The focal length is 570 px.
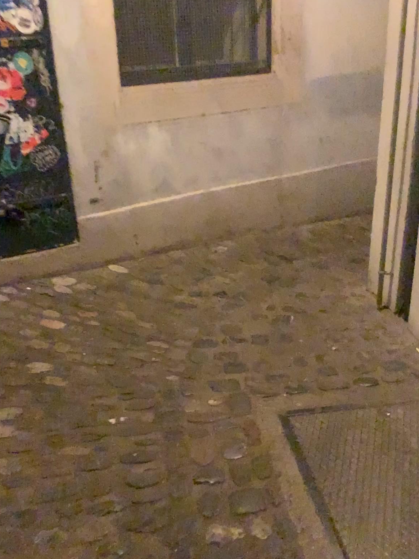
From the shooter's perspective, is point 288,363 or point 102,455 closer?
point 102,455

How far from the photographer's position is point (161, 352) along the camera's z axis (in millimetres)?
2381

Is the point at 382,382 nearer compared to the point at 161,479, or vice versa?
the point at 161,479

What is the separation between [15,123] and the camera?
8.97ft

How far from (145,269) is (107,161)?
62cm

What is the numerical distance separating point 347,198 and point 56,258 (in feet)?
7.35

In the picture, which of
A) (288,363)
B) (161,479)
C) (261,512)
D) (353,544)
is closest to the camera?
(353,544)

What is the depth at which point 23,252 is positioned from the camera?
2.94 metres

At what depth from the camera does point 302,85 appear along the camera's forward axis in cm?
368

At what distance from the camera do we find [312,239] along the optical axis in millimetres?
3693

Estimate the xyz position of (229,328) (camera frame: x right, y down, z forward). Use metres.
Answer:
(0.09, 0.22, 2.55)

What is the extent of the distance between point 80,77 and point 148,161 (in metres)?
0.58

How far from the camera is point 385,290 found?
255cm

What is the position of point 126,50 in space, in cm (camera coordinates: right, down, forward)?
(-44, -122, 304)

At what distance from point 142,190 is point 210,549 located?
85.3 inches

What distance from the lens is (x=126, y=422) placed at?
197 cm

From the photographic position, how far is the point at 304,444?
183cm

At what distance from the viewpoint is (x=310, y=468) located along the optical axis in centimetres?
173

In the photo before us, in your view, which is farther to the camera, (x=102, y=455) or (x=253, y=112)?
(x=253, y=112)

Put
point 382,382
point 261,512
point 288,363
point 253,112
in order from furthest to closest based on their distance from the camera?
1. point 253,112
2. point 288,363
3. point 382,382
4. point 261,512

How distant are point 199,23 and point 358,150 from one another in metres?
1.54

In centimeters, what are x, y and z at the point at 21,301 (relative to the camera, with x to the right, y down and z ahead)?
(-93, 11, 278)

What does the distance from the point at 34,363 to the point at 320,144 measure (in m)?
2.53
